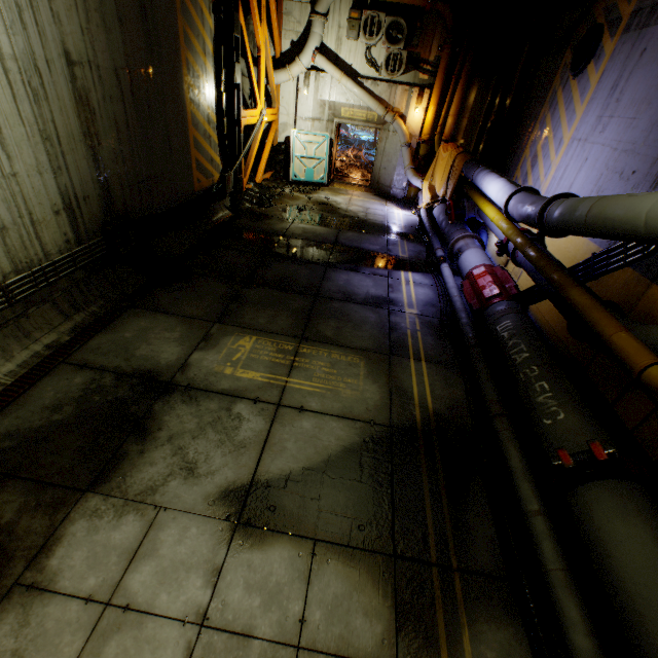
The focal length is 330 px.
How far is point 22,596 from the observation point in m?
2.51

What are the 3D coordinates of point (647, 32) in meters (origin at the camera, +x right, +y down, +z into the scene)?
(5.00, -4.66, 5.17)

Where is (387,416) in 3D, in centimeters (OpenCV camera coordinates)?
(78, 118, 441)

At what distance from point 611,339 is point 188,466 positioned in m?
4.63

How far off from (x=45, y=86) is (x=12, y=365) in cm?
359

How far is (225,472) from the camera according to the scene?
3.50 meters

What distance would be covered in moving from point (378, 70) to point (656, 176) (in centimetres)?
1179

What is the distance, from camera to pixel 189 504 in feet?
10.5

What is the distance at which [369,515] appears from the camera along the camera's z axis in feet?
10.9

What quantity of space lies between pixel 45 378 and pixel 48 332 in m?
0.91

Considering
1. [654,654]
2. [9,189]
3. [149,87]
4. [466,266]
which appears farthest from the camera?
[466,266]

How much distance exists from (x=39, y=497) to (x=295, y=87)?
51.0 feet

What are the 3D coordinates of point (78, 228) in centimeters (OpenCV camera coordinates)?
(-388, -155, 510)

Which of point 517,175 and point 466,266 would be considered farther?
point 517,175

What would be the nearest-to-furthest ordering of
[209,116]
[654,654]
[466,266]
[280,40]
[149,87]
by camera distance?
[654,654], [149,87], [466,266], [209,116], [280,40]

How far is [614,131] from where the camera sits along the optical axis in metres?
5.49

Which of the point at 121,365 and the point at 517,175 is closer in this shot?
the point at 121,365

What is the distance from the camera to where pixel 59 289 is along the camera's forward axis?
16.3 ft

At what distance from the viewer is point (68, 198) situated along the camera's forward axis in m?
4.83

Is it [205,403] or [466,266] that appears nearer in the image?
[205,403]

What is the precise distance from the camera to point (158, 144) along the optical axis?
6613 millimetres

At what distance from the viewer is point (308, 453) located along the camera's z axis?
3.81m

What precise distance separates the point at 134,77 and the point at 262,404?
6006 mm
